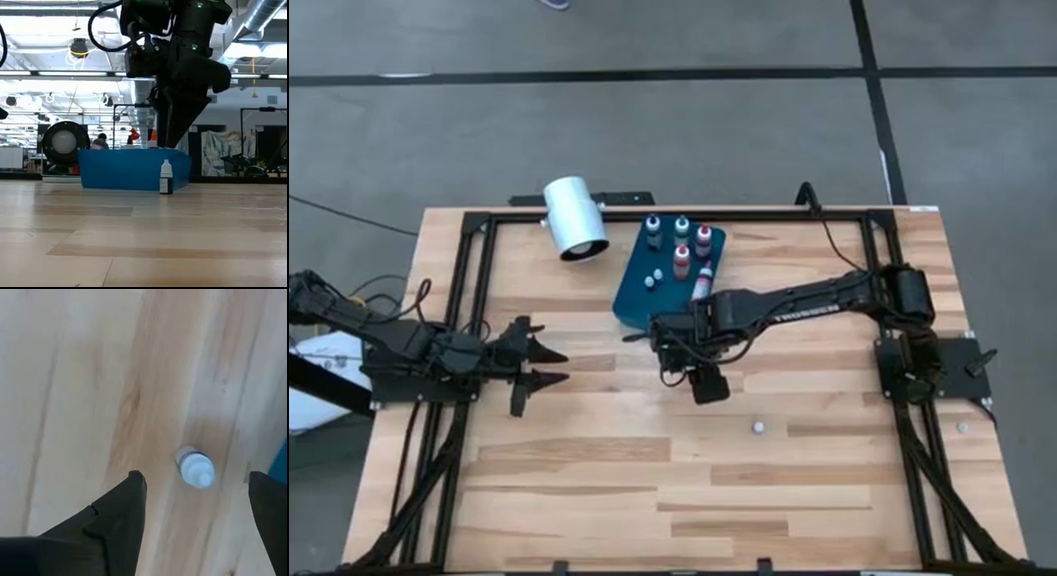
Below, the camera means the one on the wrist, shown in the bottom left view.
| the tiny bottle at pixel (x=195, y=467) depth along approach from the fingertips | 25 mm |
